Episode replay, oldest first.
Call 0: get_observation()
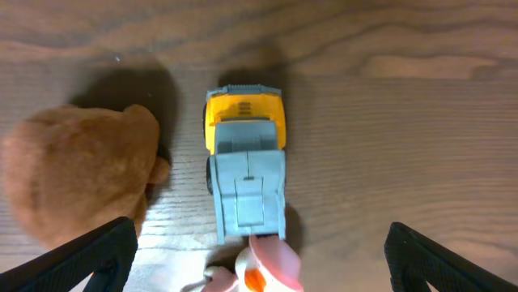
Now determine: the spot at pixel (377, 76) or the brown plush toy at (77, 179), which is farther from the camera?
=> The spot at pixel (377, 76).
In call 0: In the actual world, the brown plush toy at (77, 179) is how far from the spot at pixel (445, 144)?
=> 29.3 cm.
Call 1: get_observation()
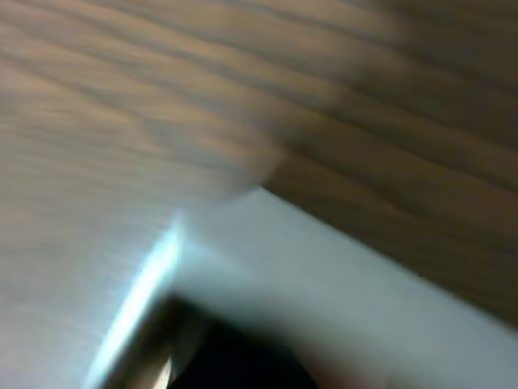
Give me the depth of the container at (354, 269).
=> 13.4 cm.
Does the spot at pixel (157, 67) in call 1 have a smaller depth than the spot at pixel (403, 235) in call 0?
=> Nope.
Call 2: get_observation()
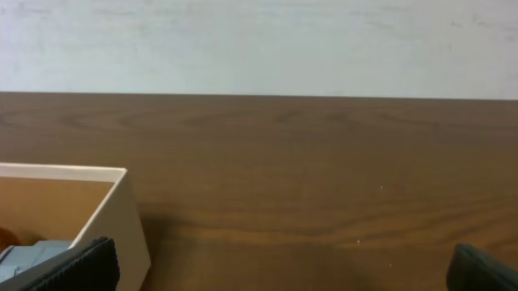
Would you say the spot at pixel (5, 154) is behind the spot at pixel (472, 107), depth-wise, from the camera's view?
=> Nope.
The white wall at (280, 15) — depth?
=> 54.4 cm.
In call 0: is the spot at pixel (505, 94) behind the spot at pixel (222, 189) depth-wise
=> Yep.
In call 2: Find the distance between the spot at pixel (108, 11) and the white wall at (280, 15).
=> 27.3 cm.
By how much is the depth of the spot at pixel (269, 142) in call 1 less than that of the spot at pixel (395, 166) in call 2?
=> 28.8 cm.
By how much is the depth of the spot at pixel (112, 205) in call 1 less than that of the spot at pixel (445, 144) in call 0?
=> 10.0 cm.
